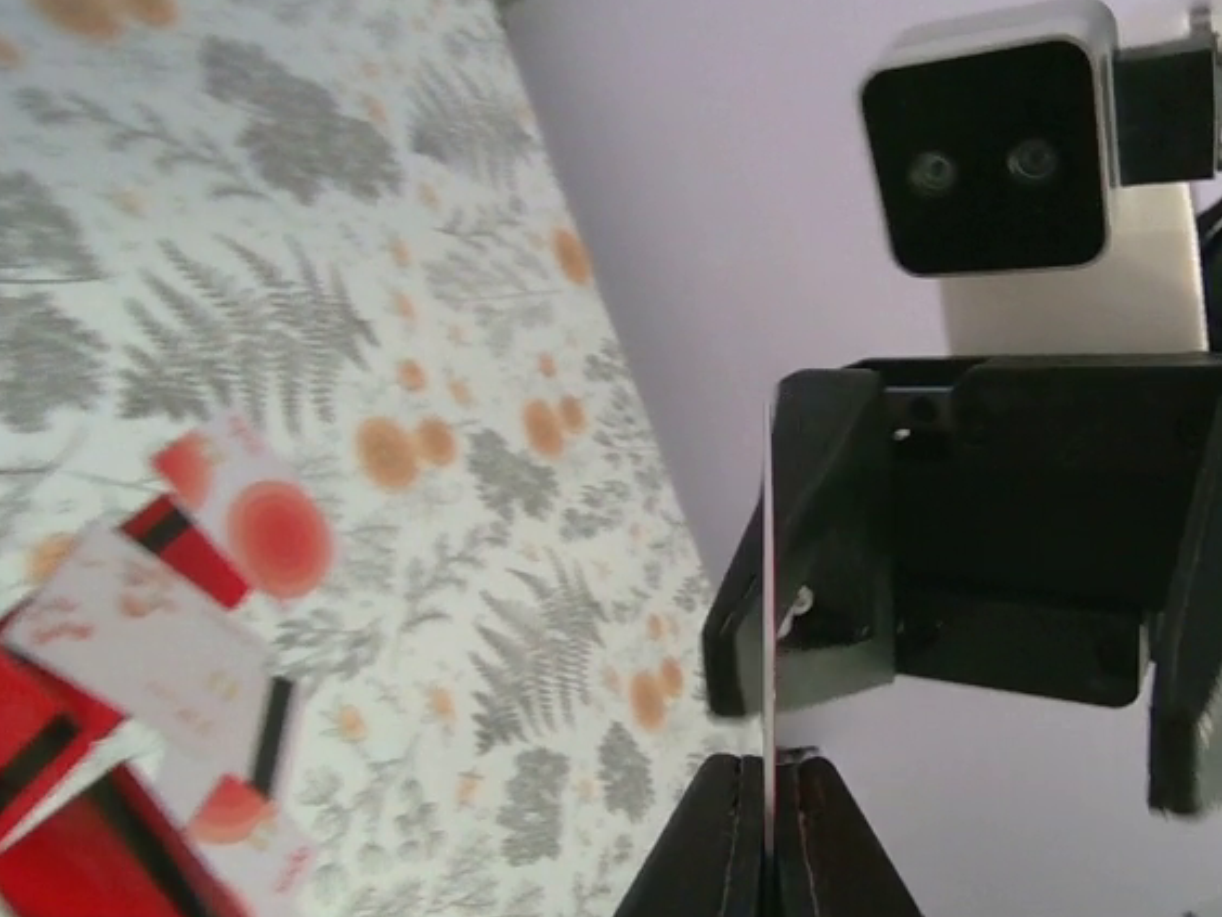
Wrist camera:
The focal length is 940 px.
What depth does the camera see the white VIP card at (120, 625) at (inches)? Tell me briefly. 13.4in.
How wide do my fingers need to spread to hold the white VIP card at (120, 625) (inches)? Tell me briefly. Close to 2.0in.
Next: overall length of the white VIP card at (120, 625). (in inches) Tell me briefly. I'd put the white VIP card at (120, 625) at 3.6in.
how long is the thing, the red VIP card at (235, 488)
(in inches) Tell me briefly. Somewhere around 3.3in.
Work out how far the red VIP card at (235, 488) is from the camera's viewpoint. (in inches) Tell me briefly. The red VIP card at (235, 488) sits about 15.8in away.
